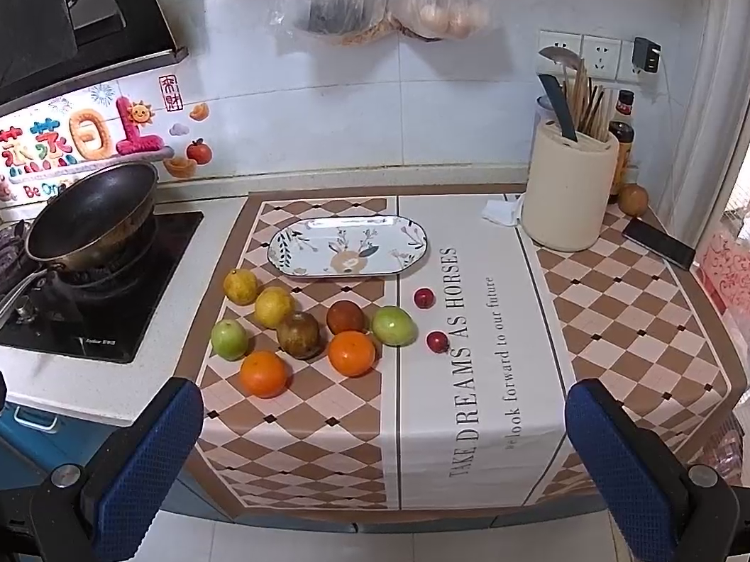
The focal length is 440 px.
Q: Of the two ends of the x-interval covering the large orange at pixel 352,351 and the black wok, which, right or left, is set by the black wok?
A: left
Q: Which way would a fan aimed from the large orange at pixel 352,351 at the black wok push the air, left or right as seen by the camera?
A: left
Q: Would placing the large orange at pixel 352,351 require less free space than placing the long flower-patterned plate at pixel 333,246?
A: yes
